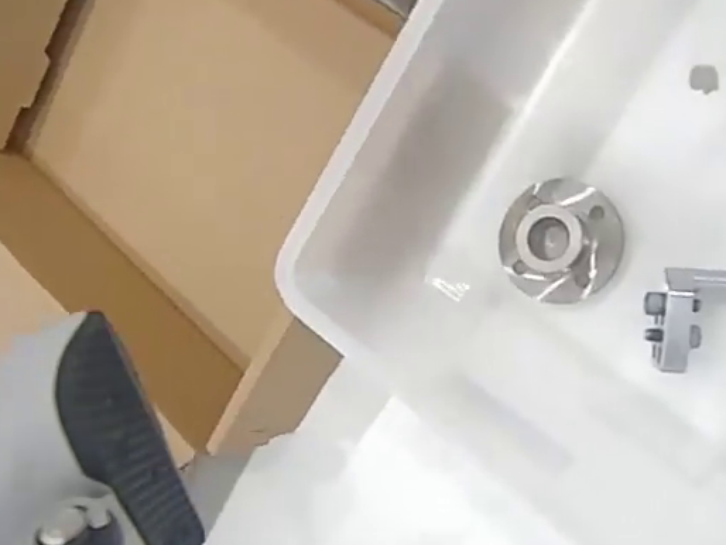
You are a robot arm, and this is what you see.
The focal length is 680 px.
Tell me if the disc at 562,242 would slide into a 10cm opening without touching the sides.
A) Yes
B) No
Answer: A) Yes
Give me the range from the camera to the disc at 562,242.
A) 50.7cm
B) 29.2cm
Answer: B) 29.2cm
